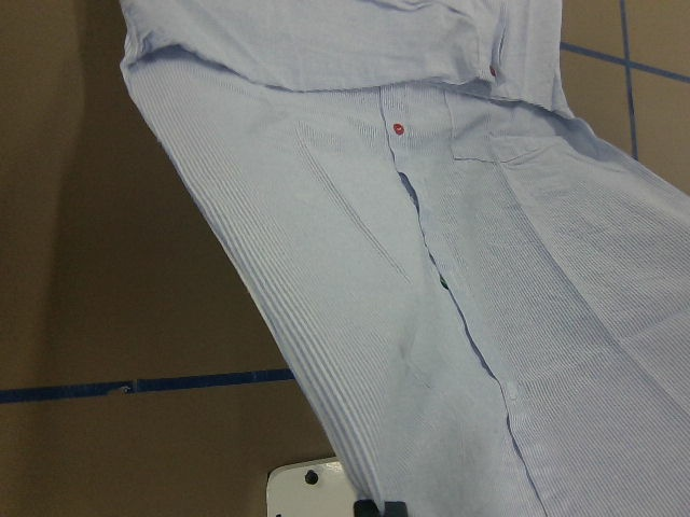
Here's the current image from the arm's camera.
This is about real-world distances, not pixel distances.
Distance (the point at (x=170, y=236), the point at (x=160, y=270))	3.0cm.
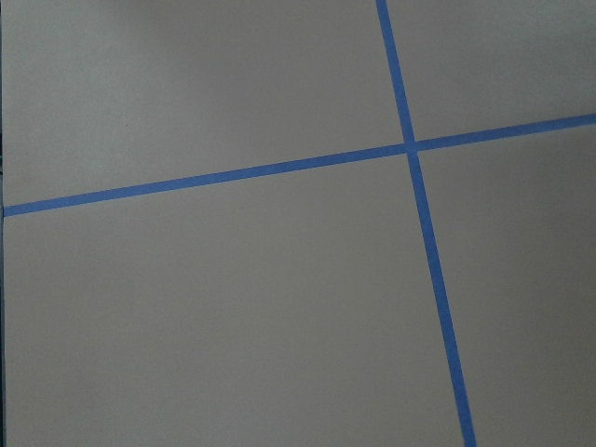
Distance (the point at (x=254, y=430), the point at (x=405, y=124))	30.4cm.
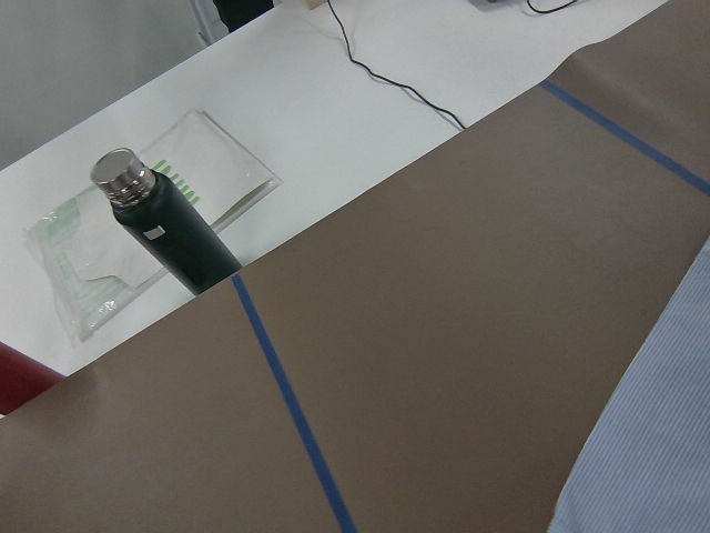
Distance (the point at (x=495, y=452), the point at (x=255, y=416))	20.4cm.
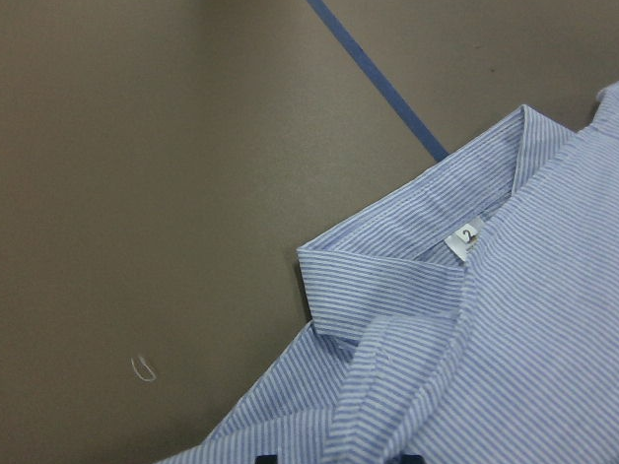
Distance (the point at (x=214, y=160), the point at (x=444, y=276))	13.6cm.
